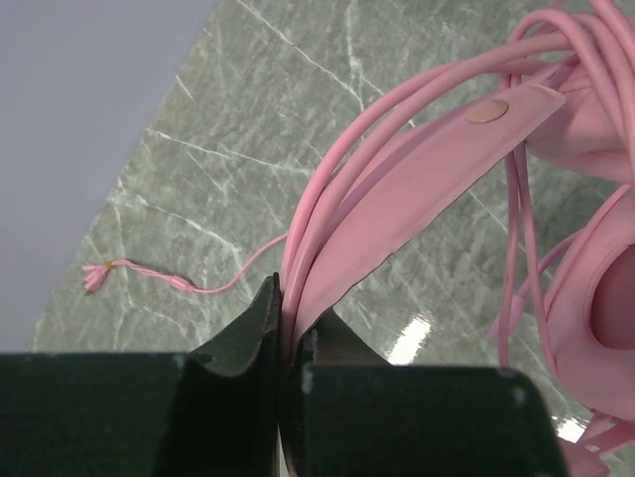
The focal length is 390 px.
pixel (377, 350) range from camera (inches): 15.1
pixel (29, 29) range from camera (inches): 17.0
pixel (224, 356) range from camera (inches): 3.0
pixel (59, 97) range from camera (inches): 19.2
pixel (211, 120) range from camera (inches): 21.1
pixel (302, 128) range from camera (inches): 18.5
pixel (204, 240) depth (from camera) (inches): 19.7
